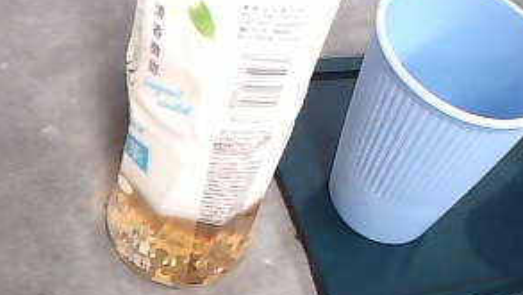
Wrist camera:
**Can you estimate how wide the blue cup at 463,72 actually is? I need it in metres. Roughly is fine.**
I'd put it at 0.07 metres.

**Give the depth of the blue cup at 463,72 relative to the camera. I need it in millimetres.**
I'd say 378 millimetres.

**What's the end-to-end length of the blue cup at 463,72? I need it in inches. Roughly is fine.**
About 5 inches.

